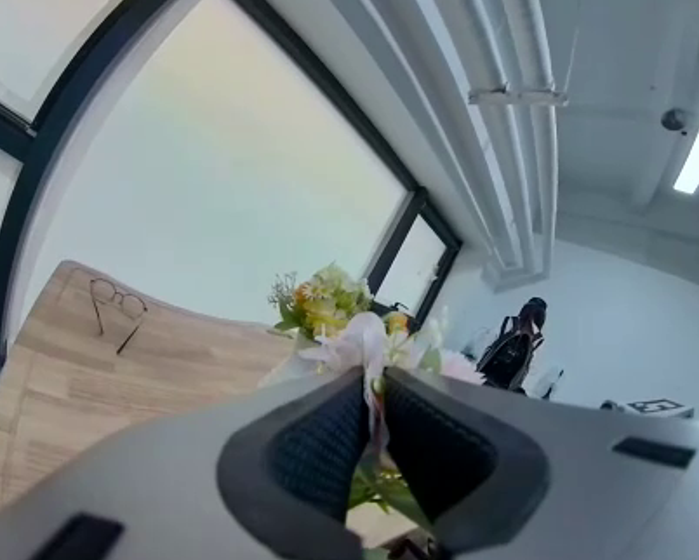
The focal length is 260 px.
far object the point at (513, 326) vs the stems at (374, 440) - The point at (513, 326).
far object the point at (465, 204) vs the point at (529, 301) - The point at (529, 301).
far object the point at (466, 155) vs the point at (221, 336) - The point at (466, 155).
far object the point at (449, 305) vs the point at (451, 176) - The point at (449, 305).
the point at (449, 305) to the stems at (374, 440) dist - 2.3 metres.
est. distance the point at (529, 301) to the point at (466, 155) - 1.3 metres.
